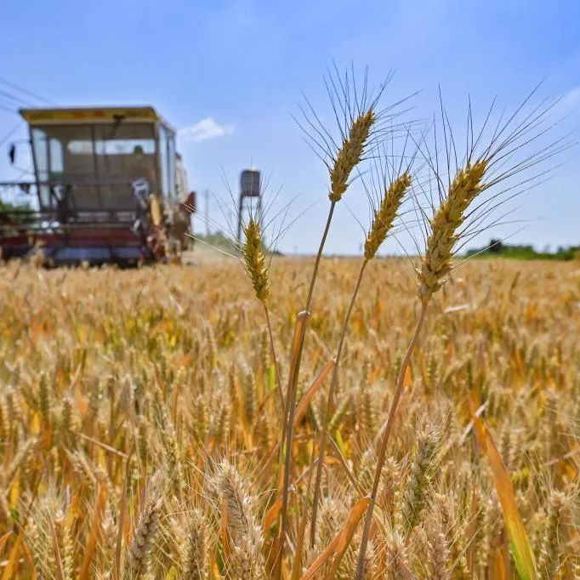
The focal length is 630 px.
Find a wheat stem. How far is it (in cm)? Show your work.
Pixel: (329, 405)
Edges: (310, 543), (366, 259)
Span in the image = sqrt((366 - 310)^2 + (543 - 259)^2) = 289 px
Real span: about 25.6 cm
Distance from the camera = focal length * real span / span in the image = 630 * 25.6 / 289 = 55.8 cm
